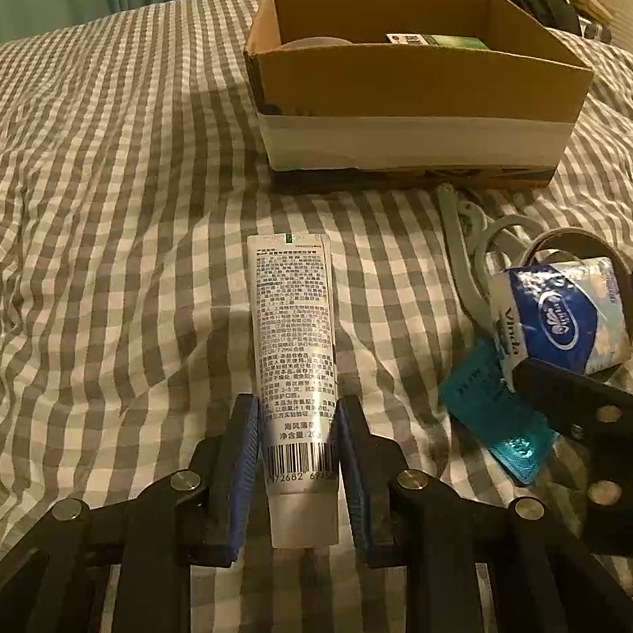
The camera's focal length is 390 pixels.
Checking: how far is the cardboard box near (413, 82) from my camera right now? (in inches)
about 7.4 inches
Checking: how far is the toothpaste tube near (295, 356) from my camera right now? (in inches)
about 4.9 inches
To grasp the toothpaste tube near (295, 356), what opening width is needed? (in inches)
about 1.0 inches
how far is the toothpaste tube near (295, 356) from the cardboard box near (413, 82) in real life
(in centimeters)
about 16.9 centimeters
